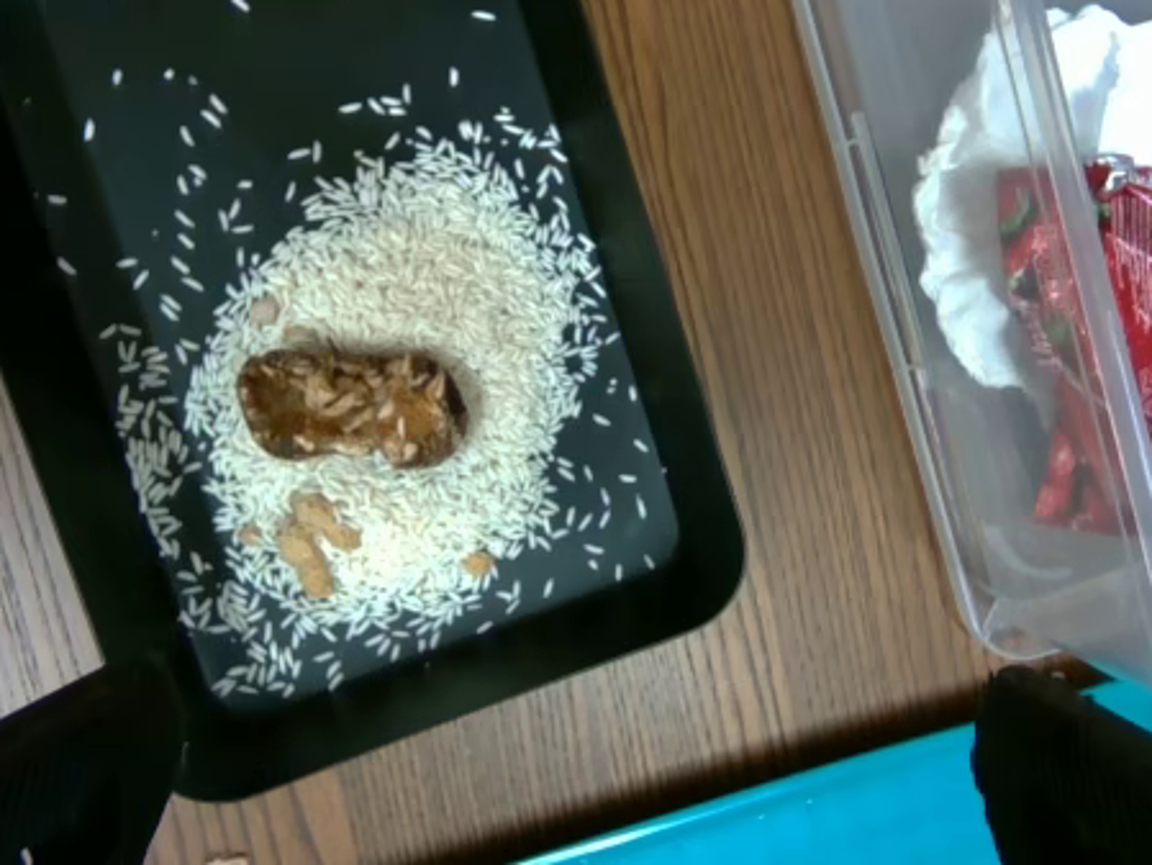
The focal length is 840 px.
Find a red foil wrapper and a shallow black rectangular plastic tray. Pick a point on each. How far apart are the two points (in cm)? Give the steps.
Red foil wrapper: at (1148, 222), depth ≈ 26.0 cm
Shallow black rectangular plastic tray: at (257, 745), depth ≈ 26.6 cm
Gap in the image plane ≈ 32.8 cm
Depth gap = 26.6 − 26.0 = 0.6 cm
Distance = √(gap in the image plane² + depth gap²) = √(32.8² + 0.6²) = 32.8 cm
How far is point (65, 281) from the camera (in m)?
0.26
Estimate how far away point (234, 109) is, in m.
0.27
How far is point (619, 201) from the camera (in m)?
0.27
